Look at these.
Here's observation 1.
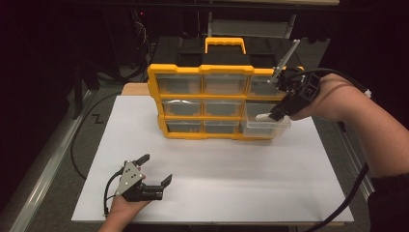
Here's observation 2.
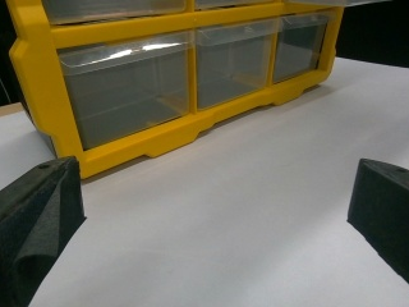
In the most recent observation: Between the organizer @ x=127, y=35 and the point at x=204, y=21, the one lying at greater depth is the point at x=204, y=21.
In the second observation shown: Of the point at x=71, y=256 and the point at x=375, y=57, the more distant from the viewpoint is the point at x=375, y=57.
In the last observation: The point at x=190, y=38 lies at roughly 24.3 centimeters from the camera.
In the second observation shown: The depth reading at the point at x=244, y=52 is 30.4 centimeters.
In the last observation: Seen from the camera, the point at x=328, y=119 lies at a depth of 34.1 centimeters.
